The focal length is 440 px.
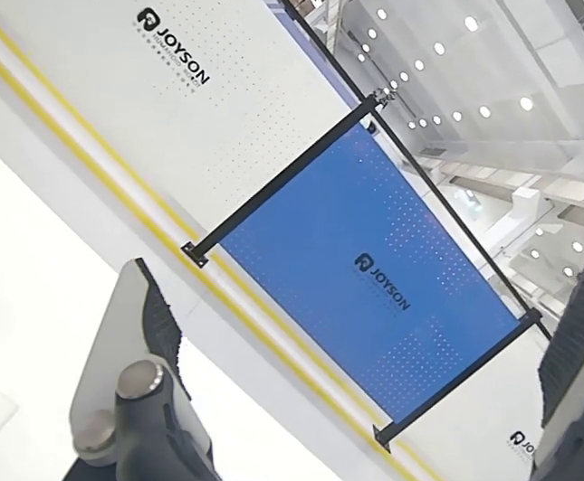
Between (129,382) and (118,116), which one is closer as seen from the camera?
(129,382)

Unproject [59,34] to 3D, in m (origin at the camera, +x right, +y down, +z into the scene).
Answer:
(-0.805, -0.701, 1.643)

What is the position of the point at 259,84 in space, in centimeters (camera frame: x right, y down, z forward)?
(-13.8, -55.8, 166.2)

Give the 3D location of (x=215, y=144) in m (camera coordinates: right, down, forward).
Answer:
(-0.298, -0.344, 1.741)

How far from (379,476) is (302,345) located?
0.710 meters

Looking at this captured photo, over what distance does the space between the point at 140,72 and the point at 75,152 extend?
0.383m

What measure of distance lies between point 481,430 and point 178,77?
2282 millimetres

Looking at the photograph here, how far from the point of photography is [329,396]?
7.529 ft

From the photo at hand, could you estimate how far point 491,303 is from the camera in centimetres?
216.2

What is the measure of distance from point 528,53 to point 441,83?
1779mm

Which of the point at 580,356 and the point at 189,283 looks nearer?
the point at 580,356

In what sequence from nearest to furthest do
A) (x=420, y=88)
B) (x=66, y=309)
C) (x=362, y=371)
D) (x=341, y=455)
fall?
(x=66, y=309) < (x=341, y=455) < (x=362, y=371) < (x=420, y=88)

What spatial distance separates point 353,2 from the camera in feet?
22.526

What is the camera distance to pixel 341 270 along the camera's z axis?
2.189 m

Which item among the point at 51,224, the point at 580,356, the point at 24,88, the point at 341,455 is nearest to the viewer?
the point at 580,356

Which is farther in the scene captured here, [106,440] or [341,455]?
[341,455]

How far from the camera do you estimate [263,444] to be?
50.5 centimetres

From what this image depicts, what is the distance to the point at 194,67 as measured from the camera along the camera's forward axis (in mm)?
1653

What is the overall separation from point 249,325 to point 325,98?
1.099 metres

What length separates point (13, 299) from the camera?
392 mm

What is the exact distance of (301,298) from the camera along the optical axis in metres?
2.241

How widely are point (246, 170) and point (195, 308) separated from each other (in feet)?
1.989

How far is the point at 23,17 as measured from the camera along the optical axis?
1.633 metres
